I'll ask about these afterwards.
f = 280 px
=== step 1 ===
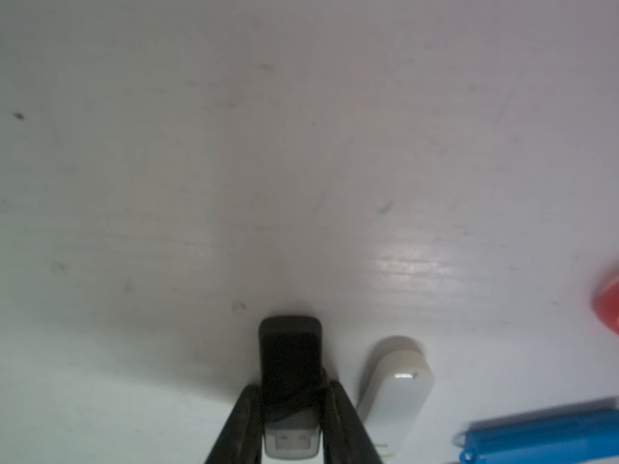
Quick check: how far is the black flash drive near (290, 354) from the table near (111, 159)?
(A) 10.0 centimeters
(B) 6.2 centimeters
(B) 6.2 centimeters
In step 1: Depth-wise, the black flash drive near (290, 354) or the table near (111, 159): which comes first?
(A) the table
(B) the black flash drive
(A) the table
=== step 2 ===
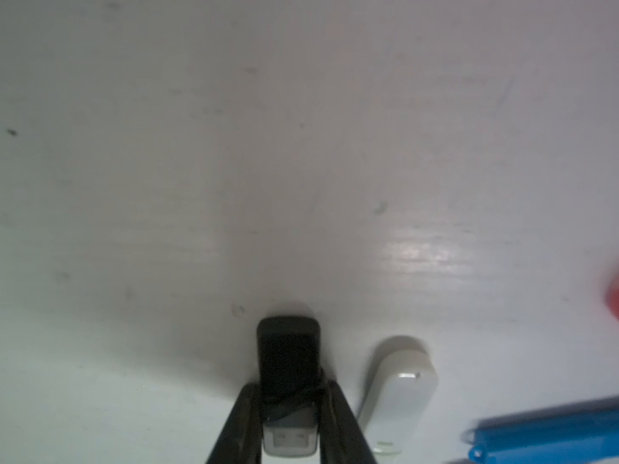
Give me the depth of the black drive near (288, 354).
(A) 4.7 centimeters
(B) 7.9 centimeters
(B) 7.9 centimeters
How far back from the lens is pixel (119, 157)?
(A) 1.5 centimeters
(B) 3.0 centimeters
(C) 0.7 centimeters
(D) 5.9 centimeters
(D) 5.9 centimeters
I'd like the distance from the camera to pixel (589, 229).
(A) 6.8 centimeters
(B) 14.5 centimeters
(A) 6.8 centimeters
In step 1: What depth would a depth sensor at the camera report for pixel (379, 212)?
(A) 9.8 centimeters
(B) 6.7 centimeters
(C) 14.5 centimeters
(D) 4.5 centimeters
(B) 6.7 centimeters
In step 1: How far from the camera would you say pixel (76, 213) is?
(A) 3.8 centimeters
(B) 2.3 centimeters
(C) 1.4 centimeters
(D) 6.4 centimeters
(D) 6.4 centimeters
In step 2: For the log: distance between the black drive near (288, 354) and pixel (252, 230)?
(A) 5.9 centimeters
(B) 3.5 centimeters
(B) 3.5 centimeters
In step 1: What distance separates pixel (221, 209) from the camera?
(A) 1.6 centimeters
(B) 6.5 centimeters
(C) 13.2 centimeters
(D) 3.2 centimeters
(B) 6.5 centimeters
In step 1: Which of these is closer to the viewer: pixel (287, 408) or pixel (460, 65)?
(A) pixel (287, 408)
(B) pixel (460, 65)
(B) pixel (460, 65)
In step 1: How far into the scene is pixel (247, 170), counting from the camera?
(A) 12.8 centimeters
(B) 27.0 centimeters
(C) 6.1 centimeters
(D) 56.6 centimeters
(C) 6.1 centimeters
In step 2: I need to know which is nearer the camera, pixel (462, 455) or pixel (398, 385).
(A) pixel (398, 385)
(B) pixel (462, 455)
(A) pixel (398, 385)
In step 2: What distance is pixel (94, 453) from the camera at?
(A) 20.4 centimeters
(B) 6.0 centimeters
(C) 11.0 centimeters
(C) 11.0 centimeters
